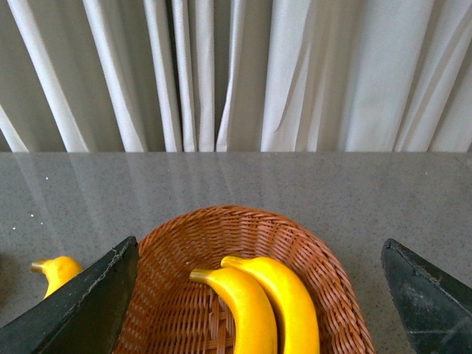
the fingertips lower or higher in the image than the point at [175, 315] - Higher.
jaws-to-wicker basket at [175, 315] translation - Left by 75 mm, down by 220 mm, forward by 128 mm.
